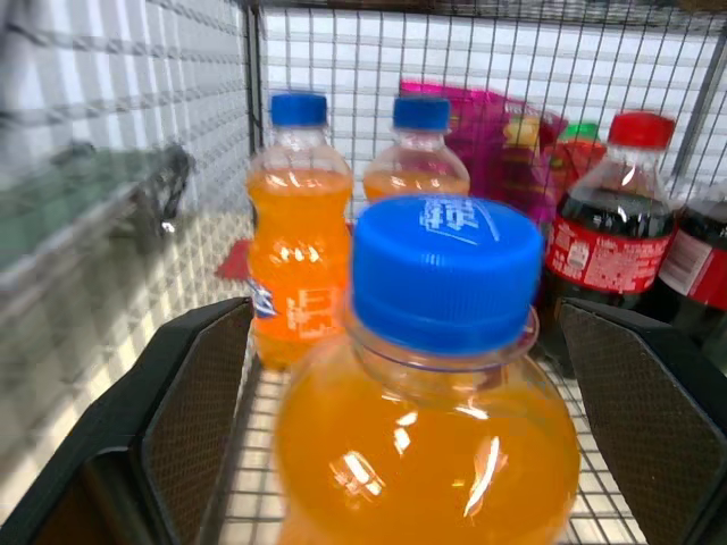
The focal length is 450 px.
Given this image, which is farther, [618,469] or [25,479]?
[25,479]

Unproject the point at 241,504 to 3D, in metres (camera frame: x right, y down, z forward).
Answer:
(-0.056, 0.106, 0.205)

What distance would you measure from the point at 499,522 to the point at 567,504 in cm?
1.6

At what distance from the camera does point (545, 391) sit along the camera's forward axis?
8.8cm

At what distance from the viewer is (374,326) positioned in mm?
76

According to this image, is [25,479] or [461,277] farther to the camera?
[25,479]

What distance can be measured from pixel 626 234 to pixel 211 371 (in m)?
0.237

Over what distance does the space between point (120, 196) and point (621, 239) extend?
1.260 ft

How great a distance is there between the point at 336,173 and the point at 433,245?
0.625ft

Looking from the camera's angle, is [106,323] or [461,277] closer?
[461,277]

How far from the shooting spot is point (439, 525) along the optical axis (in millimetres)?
78

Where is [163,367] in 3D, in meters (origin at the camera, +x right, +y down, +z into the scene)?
(-0.030, 0.014, 0.066)

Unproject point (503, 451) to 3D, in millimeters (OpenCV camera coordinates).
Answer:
(24, 30, 76)

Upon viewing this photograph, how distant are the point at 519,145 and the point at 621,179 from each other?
0.126m

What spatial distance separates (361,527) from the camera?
82 mm

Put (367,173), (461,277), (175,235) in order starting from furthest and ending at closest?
1. (175,235)
2. (367,173)
3. (461,277)

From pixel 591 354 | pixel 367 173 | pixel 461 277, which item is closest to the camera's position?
pixel 461 277

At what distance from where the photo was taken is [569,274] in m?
0.260

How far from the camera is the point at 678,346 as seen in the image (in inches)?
2.78

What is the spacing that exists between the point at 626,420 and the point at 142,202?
44.5 cm

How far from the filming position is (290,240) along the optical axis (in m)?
0.243

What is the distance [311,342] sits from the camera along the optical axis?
26.2 cm

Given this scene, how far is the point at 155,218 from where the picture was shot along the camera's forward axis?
1.516ft
